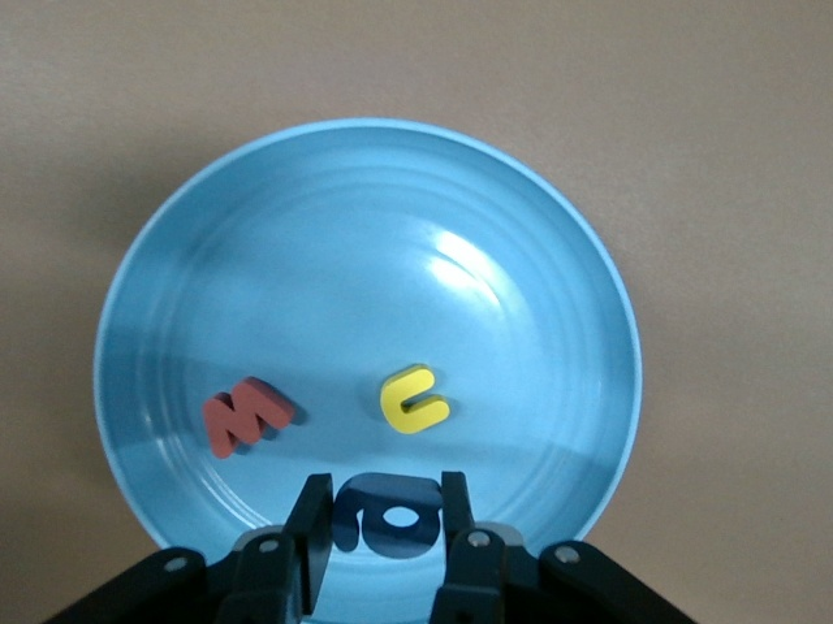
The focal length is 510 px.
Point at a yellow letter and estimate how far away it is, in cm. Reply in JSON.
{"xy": [396, 406], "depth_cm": 19.6}
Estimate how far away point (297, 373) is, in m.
0.20
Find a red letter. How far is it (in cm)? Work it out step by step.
Pixel: (249, 416)
Edges: (208, 433), (281, 394)
Apparent size = √((281 − 208)² + (433 − 394)²) = 83 px
True size ≈ 3.2 cm
Depth = focal length × true size ÷ apparent size = 510 × 3.2 ÷ 83 = 19.7 cm
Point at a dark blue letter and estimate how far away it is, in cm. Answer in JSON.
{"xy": [392, 519], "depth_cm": 14.3}
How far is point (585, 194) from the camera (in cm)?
19.6
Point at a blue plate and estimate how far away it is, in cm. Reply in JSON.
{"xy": [366, 260], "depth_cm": 19.2}
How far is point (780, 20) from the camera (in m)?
0.19
